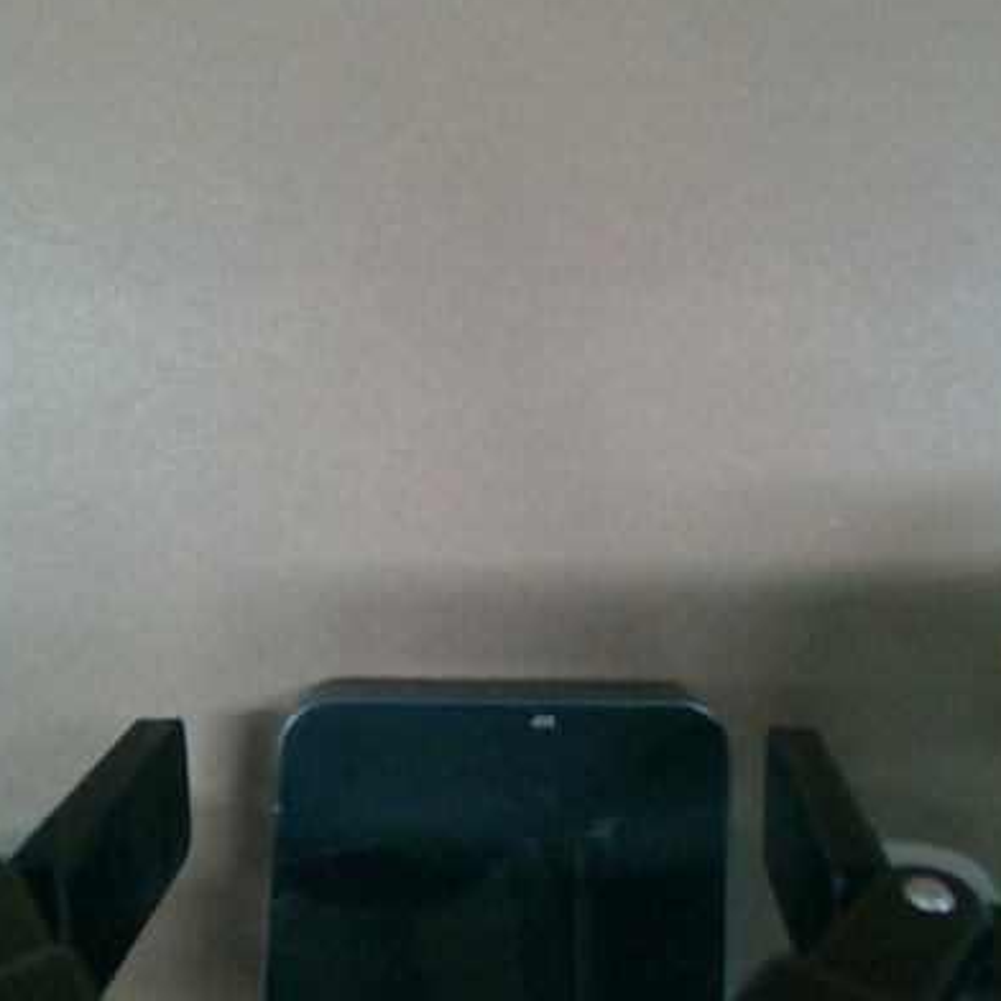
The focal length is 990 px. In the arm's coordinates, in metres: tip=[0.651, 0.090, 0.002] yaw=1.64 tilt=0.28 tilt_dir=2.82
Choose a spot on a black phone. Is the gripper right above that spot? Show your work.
Black phone: at (501, 795)
Going straight down, the gripper lands at: (485, 751)
Gap right in the picture ≈ 0.003 m
Gap up in the picture ≈ -0.006 m
Picture right, in the arm's axes = (cos(yaw), sin(yaw)) = (cos(1.64), sin(1.64)) = (-0.069, 0.998)
Picture up, in the arm's axes = (-sin(yaw), cos(yaw)) = (-0.998, -0.069)
Move = gap right · picture right + gap up · picture up = 0.003 · (-0.069, 0.998) + (-0.006) · (-0.998, -0.069) = (0.006, 0.003) m
Target = tip + move = (0.651, 0.090) + (0.006, 0.003) = (0.657, 0.093) m
Distance to move = √(0.006² + 0.003²) = 0.007 m
Lined up (within 0.02 m)? 0.007 < 0.02, so yes
